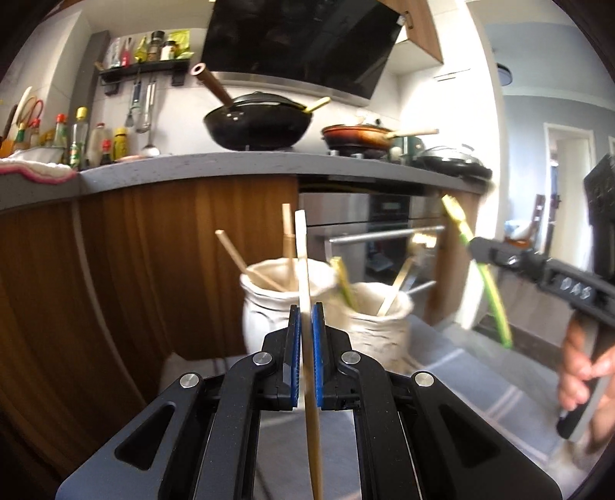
Range to pixel [147, 368], in cm? Digits only.

41.8

Pixel [282, 191] vs pixel [286, 287], which is nearer the lens?

pixel [286, 287]

Who's closer to the camera, pixel [137, 355] or pixel [149, 179]?

pixel [149, 179]

How far would I have to move to get from pixel [282, 191] to pixel [149, 179] in a straight line, in cm? Digits only.

26.9

How far is pixel [291, 175] from where the picture was taken, in cm? Digits only.

48.0

